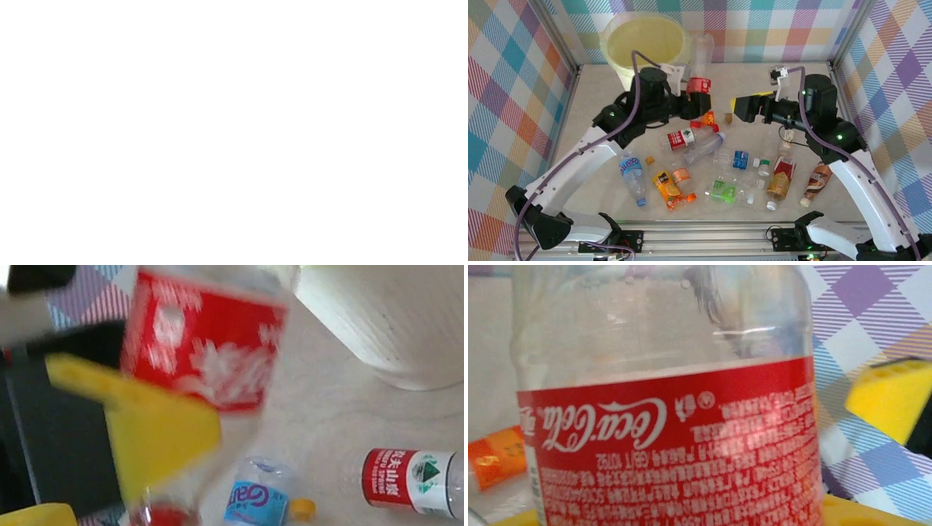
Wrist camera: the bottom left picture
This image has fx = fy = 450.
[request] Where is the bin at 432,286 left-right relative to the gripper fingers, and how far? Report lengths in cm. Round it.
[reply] right 13cm
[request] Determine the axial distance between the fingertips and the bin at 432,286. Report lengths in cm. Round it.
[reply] 33cm
